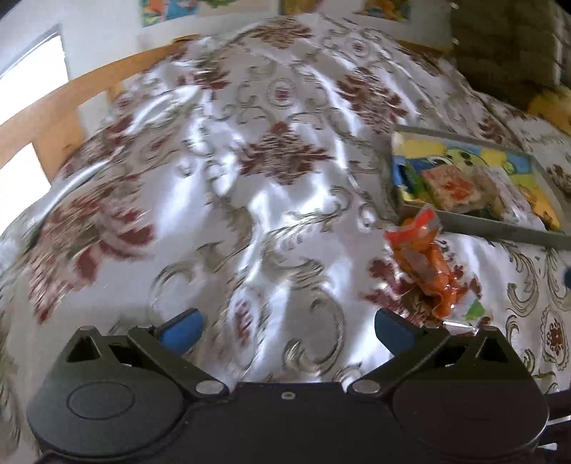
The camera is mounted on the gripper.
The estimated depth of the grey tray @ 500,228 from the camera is twenty-seven centimetres.
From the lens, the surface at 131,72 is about forty-seven centimetres away.
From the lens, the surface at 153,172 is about twenty-six centimetres away.
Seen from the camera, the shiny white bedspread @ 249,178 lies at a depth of thirty-two centimetres.
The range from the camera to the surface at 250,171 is thirty-four centimetres.
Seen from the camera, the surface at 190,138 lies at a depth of thirty-one centimetres.
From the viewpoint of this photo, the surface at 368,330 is twenty centimetres away.
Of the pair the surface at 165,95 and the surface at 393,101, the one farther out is the surface at 393,101.
